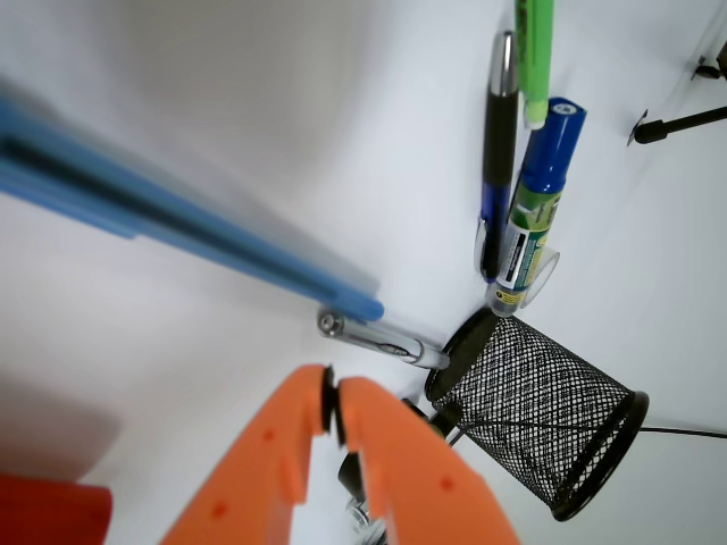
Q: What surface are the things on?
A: They are on a plain white surface.
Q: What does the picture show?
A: An orange gripper is above a white surface with several pens and markers and a black mesh cup lying on its side.
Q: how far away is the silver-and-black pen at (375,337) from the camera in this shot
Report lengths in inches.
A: 5.4 in
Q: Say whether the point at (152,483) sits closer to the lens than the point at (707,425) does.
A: Yes
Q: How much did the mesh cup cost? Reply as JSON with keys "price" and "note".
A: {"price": null, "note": "The photo doesn't show what the mesh cup cost."}
